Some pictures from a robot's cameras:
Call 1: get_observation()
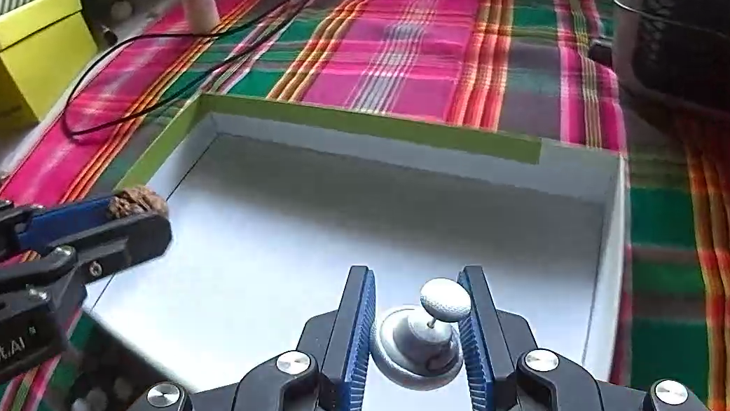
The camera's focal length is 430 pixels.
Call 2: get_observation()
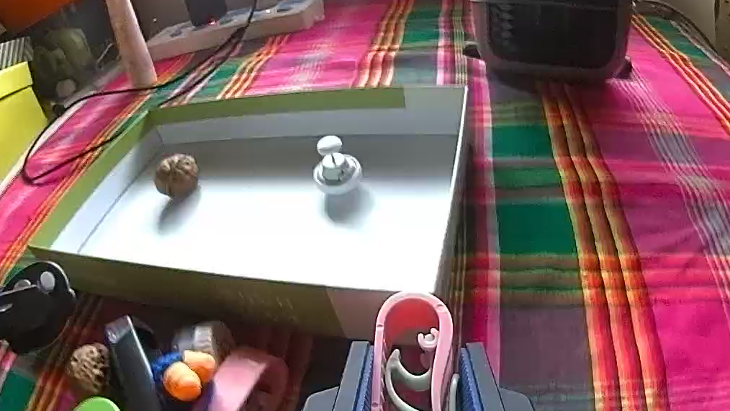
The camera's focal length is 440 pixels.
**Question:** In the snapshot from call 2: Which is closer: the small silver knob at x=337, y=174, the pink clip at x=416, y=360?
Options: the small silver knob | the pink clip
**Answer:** the pink clip

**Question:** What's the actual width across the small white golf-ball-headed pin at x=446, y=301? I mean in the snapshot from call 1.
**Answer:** 0.012 metres

